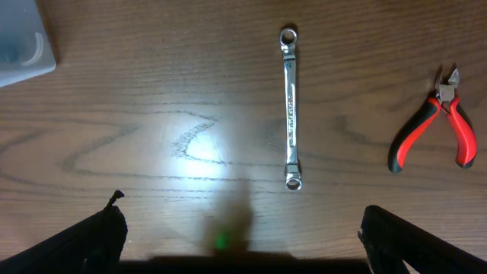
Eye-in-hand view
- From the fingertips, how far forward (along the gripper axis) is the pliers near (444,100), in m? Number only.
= 0.149
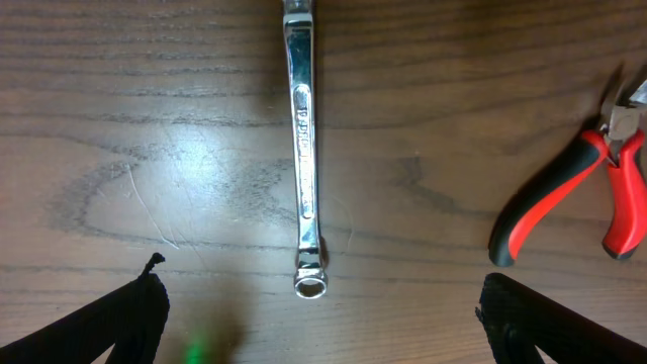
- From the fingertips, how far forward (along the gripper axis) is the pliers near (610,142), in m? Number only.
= 0.071
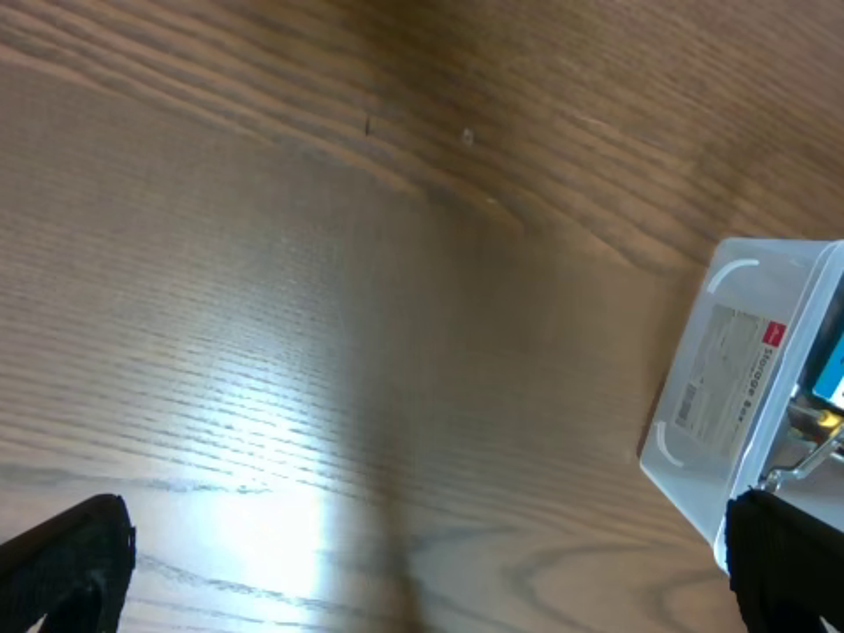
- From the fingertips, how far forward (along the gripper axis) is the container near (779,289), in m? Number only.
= 0.202
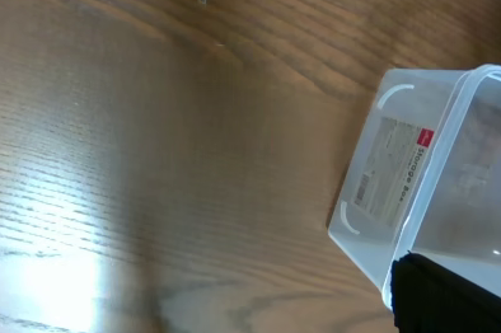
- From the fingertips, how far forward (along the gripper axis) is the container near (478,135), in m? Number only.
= 0.291
